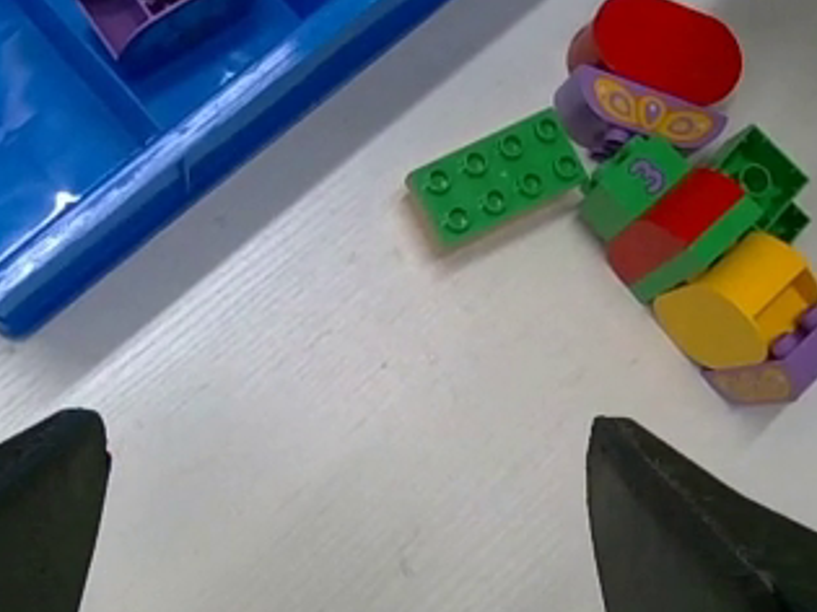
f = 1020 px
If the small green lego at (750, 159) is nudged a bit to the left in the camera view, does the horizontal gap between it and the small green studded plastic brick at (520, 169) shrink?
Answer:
yes
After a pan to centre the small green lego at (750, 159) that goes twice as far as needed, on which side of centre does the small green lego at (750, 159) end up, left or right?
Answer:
left
